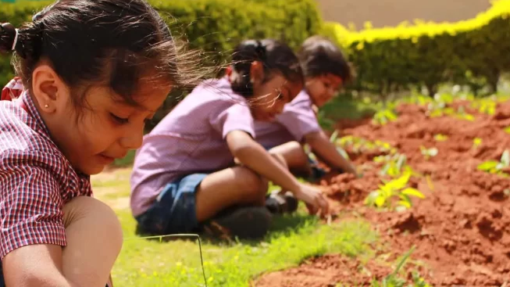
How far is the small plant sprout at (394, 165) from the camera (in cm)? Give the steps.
Edges: (373, 160), (406, 160)
Physical size ≈ 24.6 cm
Size in pixels = 406 − 373 = 33 px
Focal length ≈ 690 px
Distance from the camera = focal length × physical size ÷ size in pixels = 690 × 24.6 ÷ 33 = 514.4 cm
